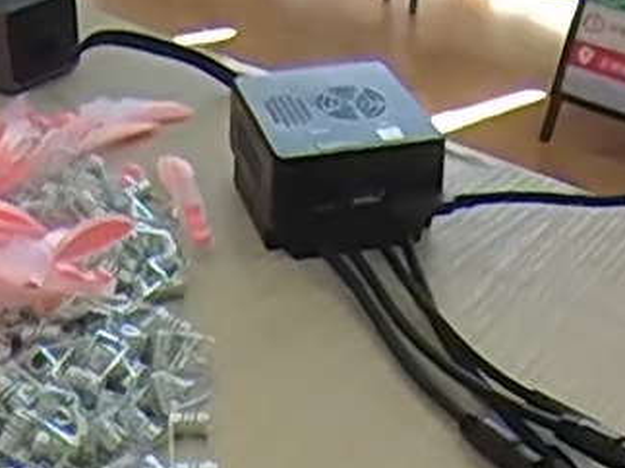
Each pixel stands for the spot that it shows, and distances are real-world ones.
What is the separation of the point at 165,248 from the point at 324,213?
66mm

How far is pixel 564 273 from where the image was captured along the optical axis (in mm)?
446

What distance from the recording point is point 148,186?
48.9 centimetres

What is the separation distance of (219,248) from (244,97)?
6.7 cm

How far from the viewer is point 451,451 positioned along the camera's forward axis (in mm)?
368

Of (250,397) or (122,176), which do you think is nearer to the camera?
(250,397)

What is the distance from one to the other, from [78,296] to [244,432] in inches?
2.97

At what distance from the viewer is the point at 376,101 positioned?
47.0 centimetres

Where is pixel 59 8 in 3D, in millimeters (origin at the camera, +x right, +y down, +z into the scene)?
(-134, -119, 581)

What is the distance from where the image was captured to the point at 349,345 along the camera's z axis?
410 mm

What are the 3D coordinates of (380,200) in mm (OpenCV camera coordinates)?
(27, -14, 450)

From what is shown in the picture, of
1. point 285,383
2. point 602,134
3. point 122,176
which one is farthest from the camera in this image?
point 602,134

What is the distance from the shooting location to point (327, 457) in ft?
1.202

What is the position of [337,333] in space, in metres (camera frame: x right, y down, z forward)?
(0.009, 0.037, 0.415)

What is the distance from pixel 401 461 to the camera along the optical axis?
0.366m

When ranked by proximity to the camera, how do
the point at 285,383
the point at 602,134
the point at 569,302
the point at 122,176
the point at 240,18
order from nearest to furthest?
the point at 285,383, the point at 569,302, the point at 122,176, the point at 602,134, the point at 240,18

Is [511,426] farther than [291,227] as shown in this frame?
No

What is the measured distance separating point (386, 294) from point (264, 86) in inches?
4.42

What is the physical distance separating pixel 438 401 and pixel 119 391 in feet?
0.358

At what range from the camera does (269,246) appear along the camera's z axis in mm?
462

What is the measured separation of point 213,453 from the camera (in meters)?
0.365

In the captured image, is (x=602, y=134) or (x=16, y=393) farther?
(x=602, y=134)

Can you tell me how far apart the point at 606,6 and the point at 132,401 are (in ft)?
5.755
